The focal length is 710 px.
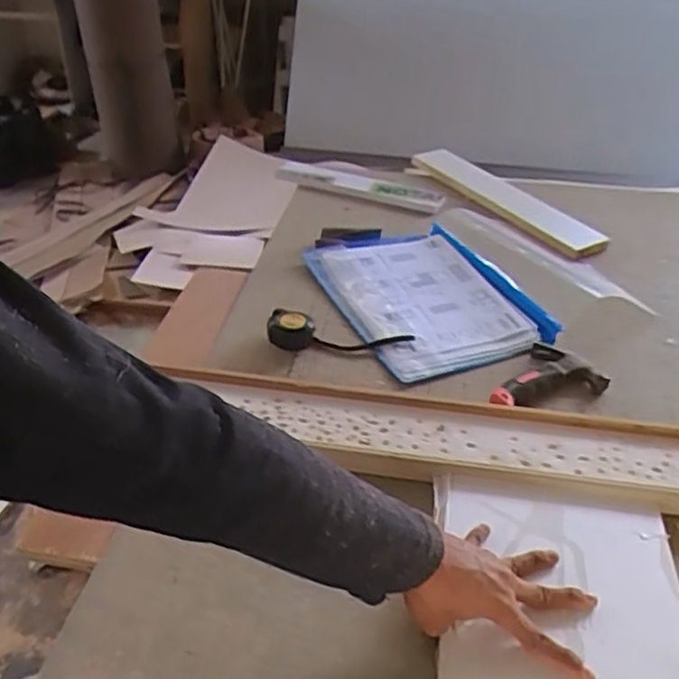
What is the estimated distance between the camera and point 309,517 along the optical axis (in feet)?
1.588

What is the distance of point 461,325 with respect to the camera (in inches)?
39.84

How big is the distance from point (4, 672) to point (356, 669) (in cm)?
110.5

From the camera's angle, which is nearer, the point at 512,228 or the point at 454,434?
the point at 454,434

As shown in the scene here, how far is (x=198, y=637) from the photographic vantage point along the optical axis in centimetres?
62.0

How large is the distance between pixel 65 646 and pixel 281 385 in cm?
37.4

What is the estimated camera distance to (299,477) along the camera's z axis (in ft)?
1.570

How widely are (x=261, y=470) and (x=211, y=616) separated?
0.246 metres

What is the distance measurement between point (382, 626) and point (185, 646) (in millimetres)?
172

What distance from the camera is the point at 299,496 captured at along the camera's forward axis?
47.8 centimetres

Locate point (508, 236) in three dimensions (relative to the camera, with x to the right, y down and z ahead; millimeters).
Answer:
(284, -173, 1199)

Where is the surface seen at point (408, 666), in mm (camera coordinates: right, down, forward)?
(58, 276, 603)

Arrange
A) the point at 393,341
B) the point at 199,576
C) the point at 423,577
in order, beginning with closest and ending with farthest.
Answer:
1. the point at 423,577
2. the point at 199,576
3. the point at 393,341

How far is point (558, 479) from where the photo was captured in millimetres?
752

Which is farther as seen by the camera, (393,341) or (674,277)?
(674,277)

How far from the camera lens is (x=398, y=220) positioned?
1313mm

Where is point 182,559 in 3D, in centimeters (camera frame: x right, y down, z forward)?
(-14.7, 20.7, 67.2)

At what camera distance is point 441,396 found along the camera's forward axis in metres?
0.863

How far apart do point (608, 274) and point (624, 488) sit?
1.546ft

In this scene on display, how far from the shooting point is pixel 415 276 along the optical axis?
1.118 meters

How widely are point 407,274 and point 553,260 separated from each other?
23.9 cm

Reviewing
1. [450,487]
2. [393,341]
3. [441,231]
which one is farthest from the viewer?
[441,231]
